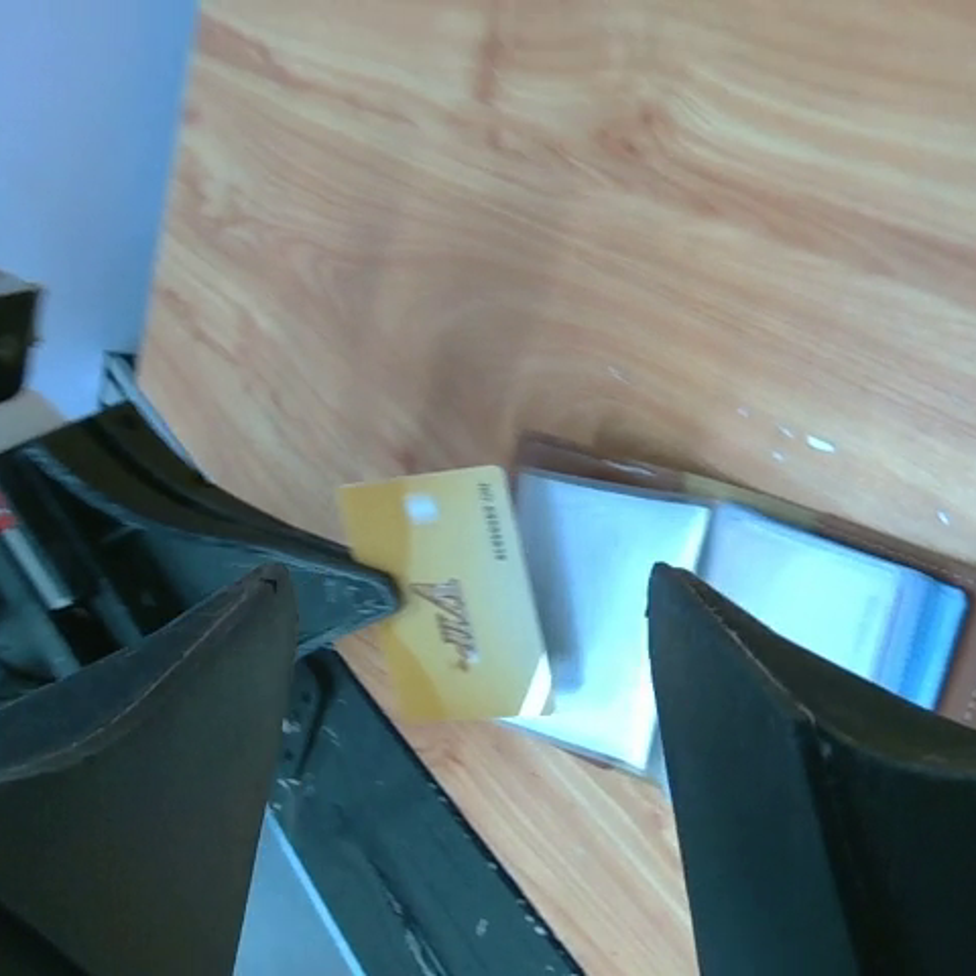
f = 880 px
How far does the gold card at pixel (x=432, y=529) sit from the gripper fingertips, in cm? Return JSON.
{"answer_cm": 11.6}
